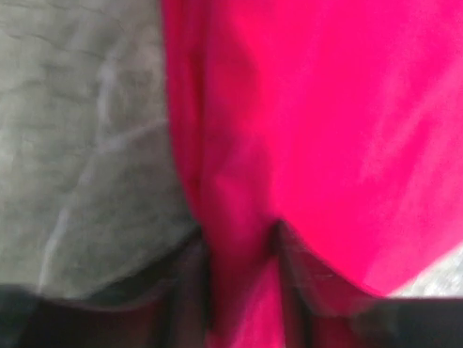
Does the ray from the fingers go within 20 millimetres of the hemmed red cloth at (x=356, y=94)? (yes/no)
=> No
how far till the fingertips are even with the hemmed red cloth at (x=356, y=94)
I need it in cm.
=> It's 5.0 centimetres.
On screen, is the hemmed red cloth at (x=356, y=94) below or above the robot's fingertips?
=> The hemmed red cloth at (x=356, y=94) appears above the robot's fingertips in the camera image.
